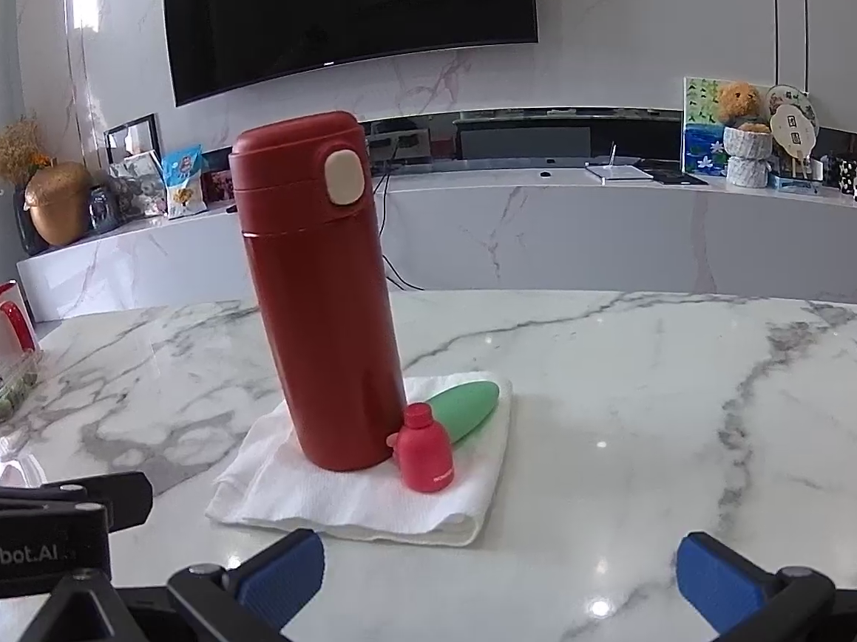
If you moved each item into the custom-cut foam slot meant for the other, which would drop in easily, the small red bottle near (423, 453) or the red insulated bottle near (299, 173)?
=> the small red bottle
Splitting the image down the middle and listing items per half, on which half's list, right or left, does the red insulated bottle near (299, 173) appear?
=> left
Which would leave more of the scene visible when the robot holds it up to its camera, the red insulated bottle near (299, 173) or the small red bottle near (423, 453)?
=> the small red bottle
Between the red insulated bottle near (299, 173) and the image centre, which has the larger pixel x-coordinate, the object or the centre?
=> the centre
